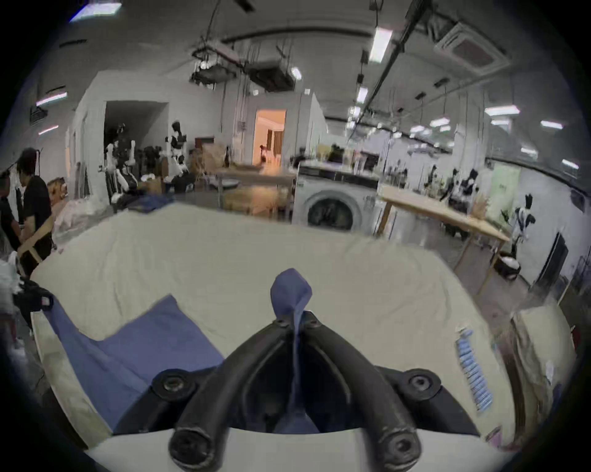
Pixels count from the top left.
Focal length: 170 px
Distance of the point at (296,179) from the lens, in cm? 128.0cm
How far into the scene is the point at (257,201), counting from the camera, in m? 1.654m
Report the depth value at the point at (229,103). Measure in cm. 449.5cm
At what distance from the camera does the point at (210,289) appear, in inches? 17.1in
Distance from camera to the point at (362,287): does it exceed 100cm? no
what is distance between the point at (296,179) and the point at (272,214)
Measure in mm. 444mm
